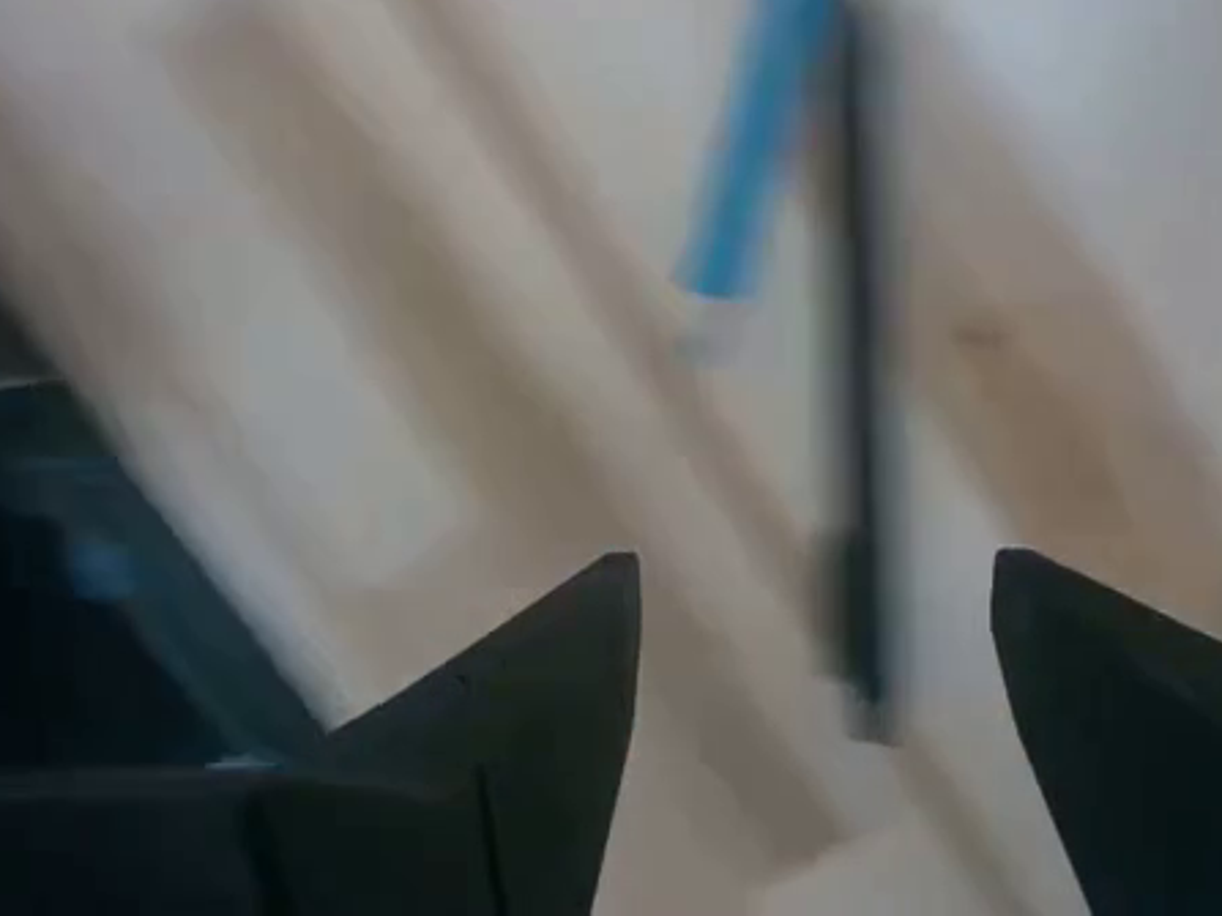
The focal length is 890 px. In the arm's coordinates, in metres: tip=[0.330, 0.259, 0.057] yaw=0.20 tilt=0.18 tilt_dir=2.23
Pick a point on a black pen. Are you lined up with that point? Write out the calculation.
Black pen: at (859, 343)
Going straight down, the gripper lands at: (813, 453)
Offset right in the picture ≈ 0.008 m
Offset up in the picture ≈ 0.022 m
Picture right, in the arm's axes = (cos(yaw), sin(yaw)) = (cos(0.20), sin(0.20)) = (0.980, 0.199)
Picture up, in the arm's axes = (-sin(yaw), cos(yaw)) = (-0.199, 0.980)
Move = offset right · picture right + offset up · picture up = 0.008 · (0.980, 0.199) + 0.022 · (-0.199, 0.980) = (0.003, 0.023) m
New position = tip + move = (0.330, 0.259) + (0.003, 0.023) = (0.333, 0.282) m
Distance to move = √(0.003² + 0.023²) = 0.023 m
Lined up (within 0.02 m)? 0.023 ≥ 0.02, so no
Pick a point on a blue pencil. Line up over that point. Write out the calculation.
Blue pencil: at (766, 110)
Going straight down, the gripper lands at: (813, 453)
Offset right in the picture ≈ -0.010 m
Offset up in the picture ≈ 0.065 m
Picture right, in the arm's axes = (cos(yaw), sin(yaw)) = (cos(0.20), sin(0.20)) = (0.980, 0.199)
Picture up, in the arm's axes = (-sin(yaw), cos(yaw)) = (-0.199, 0.980)
Move = offset right · picture right + offset up · picture up = -0.010 · (0.980, 0.199) + 0.065 · (-0.199, 0.980) = (-0.023, 0.062) m
New position = tip + move = (0.330, 0.259) + (-0.023, 0.062) = (0.307, 0.321) m
Distance to move = √((-0.023)² + 0.062²) = 0.066 m
Lined up before the move (within 0.02 m)? 0.066 ≥ 0.02, so no
